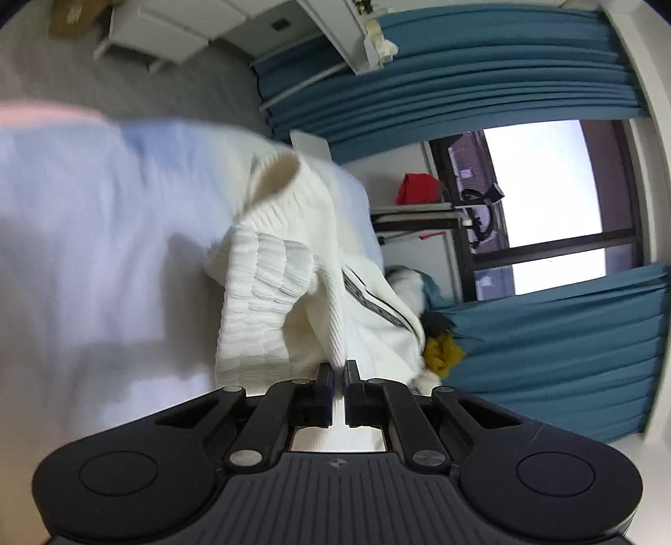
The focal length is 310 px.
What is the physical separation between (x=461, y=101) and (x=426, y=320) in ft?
3.97

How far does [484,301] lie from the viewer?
1592mm

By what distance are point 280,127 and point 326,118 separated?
0.963 feet

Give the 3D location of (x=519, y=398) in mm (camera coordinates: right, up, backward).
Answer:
(1207, -703, -1752)

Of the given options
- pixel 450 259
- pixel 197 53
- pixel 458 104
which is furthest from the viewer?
pixel 450 259

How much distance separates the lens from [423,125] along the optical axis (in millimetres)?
1511

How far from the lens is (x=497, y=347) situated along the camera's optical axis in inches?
68.30

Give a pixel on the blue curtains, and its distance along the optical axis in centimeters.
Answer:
[545, 356], 164.5 centimeters

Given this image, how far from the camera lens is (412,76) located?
1.40 m

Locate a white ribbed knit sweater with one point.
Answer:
[269,289]

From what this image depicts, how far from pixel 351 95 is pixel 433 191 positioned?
733 mm

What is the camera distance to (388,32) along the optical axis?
135.3 centimetres

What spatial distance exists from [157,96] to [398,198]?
3.991 ft

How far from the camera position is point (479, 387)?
1.84m

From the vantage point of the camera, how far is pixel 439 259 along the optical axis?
174.5cm

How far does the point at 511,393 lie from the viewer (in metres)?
1.76

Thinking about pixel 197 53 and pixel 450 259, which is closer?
pixel 197 53

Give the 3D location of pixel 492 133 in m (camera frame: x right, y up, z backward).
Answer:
(0.959, 0.992, -1.599)

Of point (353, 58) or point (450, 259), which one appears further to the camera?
point (450, 259)

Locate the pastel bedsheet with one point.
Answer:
(92, 235)
